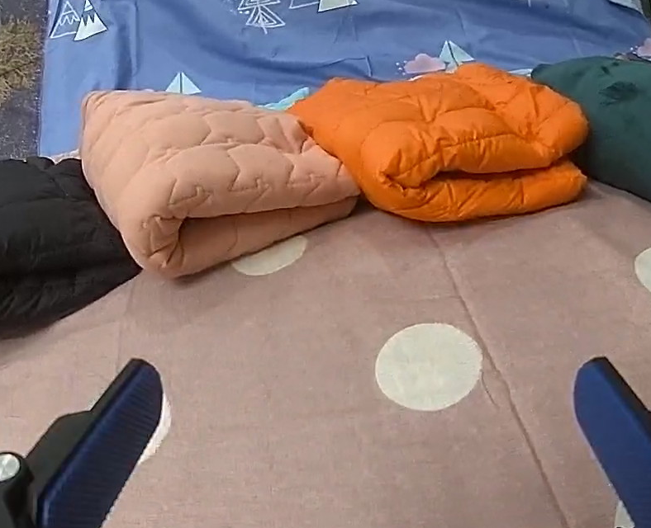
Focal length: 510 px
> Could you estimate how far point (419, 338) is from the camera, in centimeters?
Around 33.1 centimetres.
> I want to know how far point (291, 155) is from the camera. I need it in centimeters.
Approximately 44.5 centimetres.
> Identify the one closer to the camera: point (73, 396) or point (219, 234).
Point (73, 396) is closer to the camera.
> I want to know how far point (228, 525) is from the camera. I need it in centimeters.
24.6 centimetres.
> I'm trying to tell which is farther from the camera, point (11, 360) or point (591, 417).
Point (11, 360) is further away.
